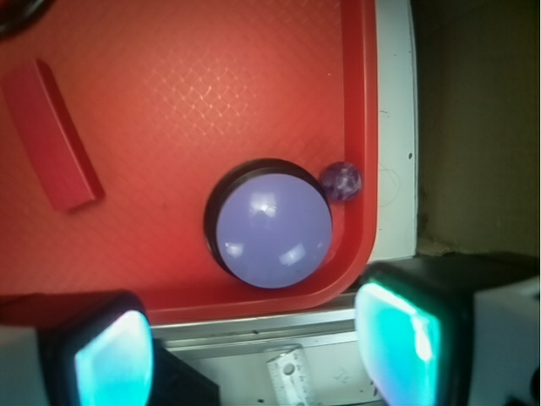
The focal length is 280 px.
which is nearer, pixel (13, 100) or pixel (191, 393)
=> pixel (13, 100)
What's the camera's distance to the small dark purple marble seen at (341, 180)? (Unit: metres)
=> 0.172
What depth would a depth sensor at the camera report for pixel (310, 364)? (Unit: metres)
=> 0.215
